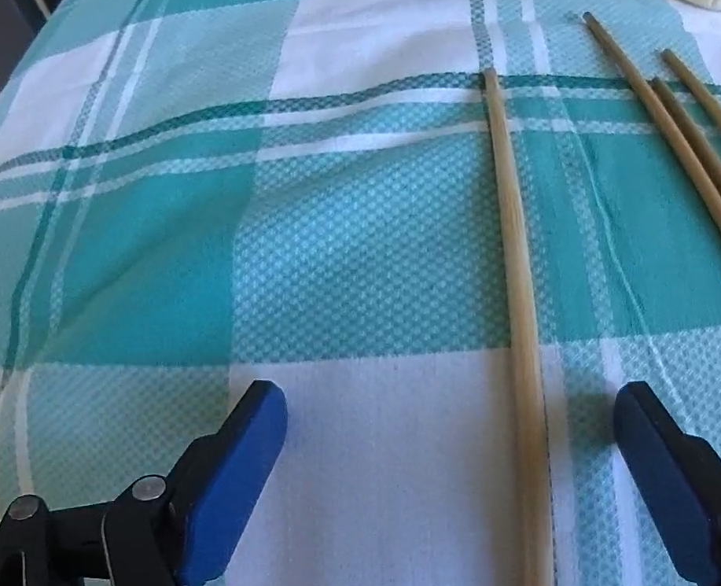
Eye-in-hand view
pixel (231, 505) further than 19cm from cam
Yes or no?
no
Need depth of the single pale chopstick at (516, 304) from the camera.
about 12.2cm
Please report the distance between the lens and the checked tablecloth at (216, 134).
about 16.4cm
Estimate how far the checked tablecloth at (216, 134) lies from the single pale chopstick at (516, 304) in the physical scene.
about 11.9cm
